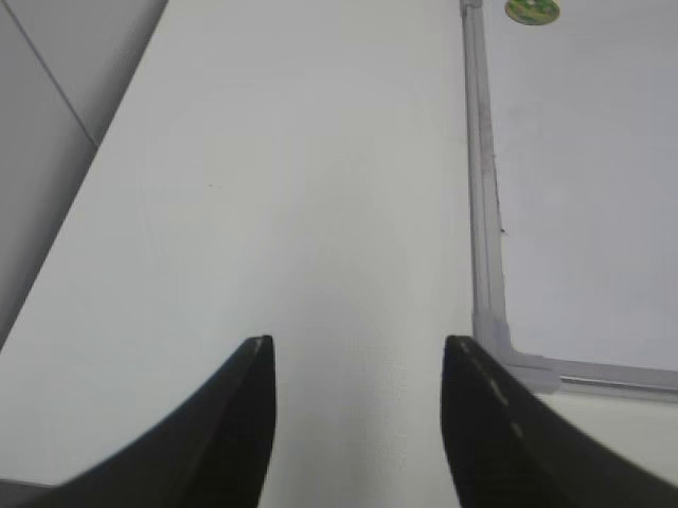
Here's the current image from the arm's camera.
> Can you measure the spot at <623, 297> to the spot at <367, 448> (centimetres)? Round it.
About 21cm, straight-line.
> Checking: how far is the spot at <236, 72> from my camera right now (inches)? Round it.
21in, roughly.
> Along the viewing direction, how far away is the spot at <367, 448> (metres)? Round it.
Looks like 0.31m.
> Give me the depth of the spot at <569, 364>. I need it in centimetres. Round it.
The spot at <569, 364> sits about 34cm away.
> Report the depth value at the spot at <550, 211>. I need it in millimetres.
413mm or so.
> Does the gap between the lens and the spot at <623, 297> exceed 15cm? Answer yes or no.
yes
